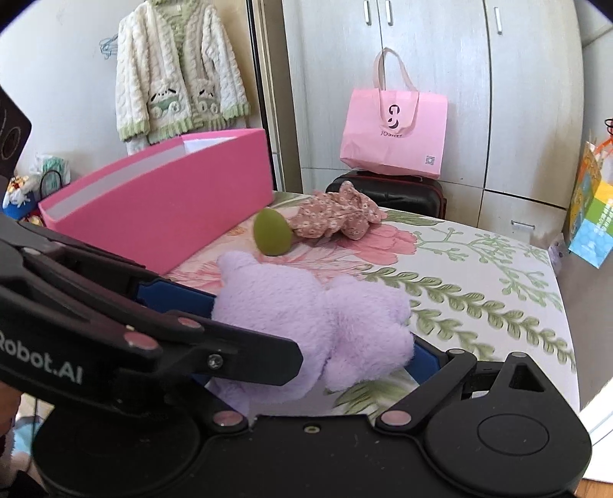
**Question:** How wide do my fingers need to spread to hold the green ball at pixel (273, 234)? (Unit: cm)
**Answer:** Approx. 4.0 centimeters.

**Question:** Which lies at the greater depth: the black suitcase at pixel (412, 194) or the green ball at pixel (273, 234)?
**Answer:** The black suitcase.

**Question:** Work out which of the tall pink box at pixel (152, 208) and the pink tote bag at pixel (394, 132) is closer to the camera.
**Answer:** The tall pink box.

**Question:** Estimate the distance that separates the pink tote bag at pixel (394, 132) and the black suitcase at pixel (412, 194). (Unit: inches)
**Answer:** Approx. 7.7 inches.

